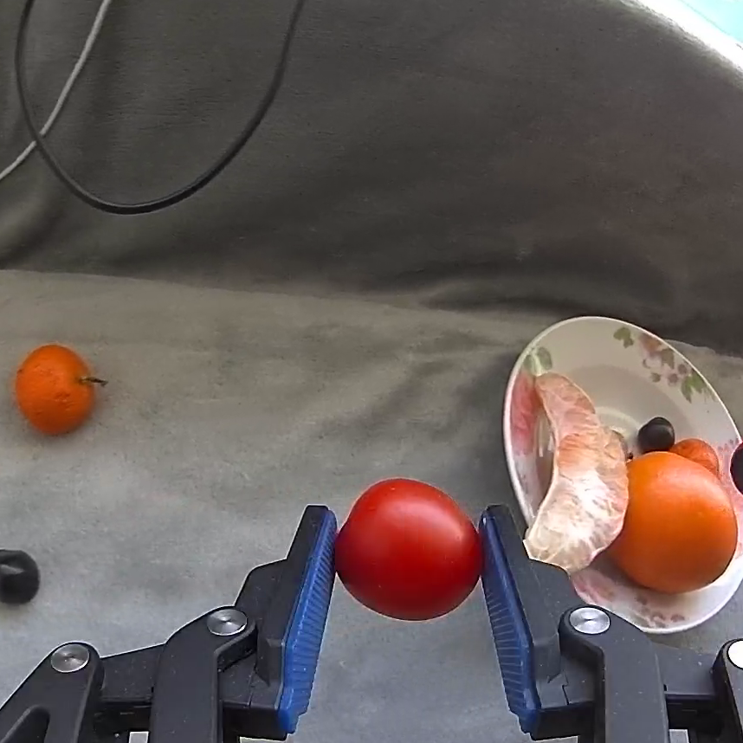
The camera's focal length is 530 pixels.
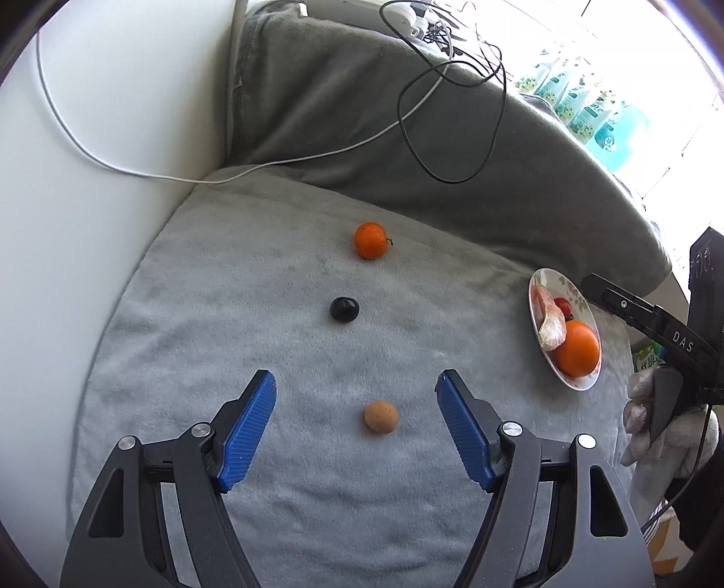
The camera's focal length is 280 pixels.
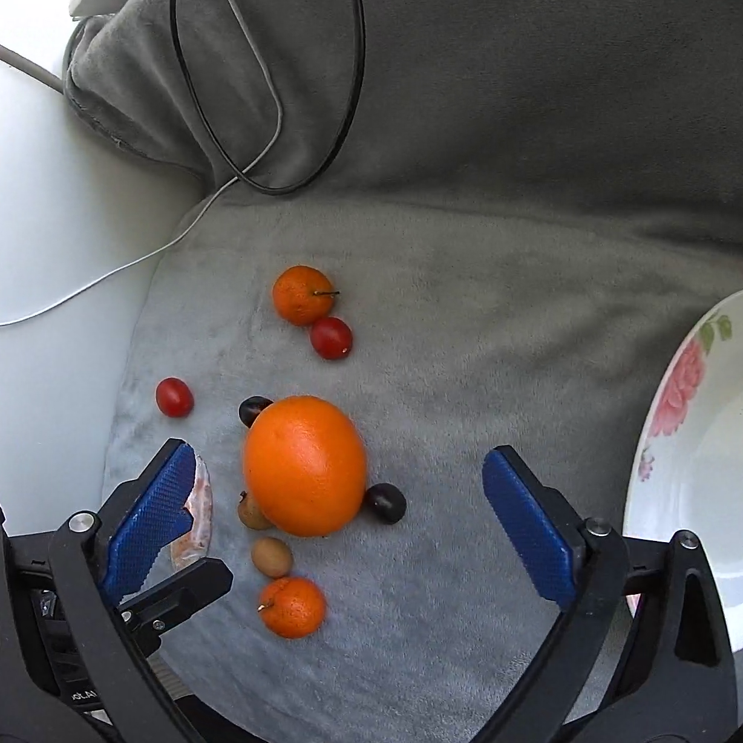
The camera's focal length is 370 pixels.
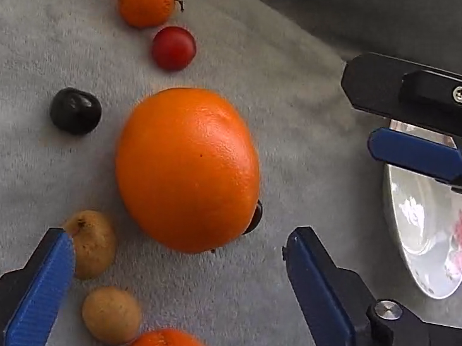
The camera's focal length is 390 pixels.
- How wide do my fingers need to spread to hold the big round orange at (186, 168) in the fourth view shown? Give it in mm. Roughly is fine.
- Approx. 61 mm.
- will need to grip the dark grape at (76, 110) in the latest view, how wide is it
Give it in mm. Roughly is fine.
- Approx. 24 mm.
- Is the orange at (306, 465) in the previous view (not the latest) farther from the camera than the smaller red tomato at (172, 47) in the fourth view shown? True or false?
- False.
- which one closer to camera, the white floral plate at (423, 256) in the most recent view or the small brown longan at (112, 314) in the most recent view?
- The small brown longan.
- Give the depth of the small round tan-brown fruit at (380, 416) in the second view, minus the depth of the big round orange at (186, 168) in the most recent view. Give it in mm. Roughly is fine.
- 44 mm.
